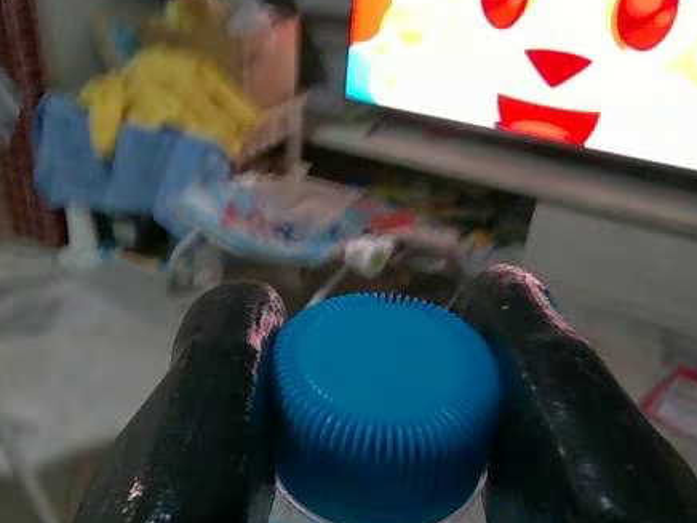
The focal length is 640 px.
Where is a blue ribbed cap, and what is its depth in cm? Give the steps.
Location: (389, 387)
Opposite edges: (280, 413), (496, 413)
Size in pixels = 496 - 280 = 216 px
Actual size ~ 2.5 cm
Depth = focal length * actual size / size in pixels = 640 * 2.5 / 216 = 7.4 cm
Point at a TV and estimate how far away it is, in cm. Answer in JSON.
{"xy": [648, 32], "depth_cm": 139.6}
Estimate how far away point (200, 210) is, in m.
1.231
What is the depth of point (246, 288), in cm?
8.5
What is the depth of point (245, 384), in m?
0.069
